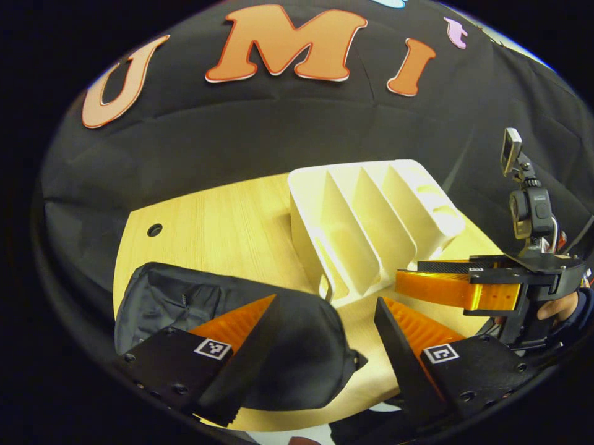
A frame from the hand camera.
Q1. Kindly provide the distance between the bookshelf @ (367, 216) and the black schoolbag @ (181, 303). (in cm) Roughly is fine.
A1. 44 cm

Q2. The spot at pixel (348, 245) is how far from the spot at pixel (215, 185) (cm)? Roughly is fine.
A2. 50 cm

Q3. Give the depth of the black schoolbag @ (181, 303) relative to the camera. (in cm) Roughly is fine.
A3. 31 cm

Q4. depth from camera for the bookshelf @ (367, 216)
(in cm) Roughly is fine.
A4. 42 cm

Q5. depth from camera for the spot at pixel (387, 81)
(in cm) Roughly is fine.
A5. 40 cm

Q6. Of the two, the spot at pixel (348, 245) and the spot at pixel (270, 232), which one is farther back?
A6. the spot at pixel (270, 232)

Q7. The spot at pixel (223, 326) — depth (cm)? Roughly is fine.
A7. 10 cm

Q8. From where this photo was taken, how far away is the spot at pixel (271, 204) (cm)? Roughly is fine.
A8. 56 cm

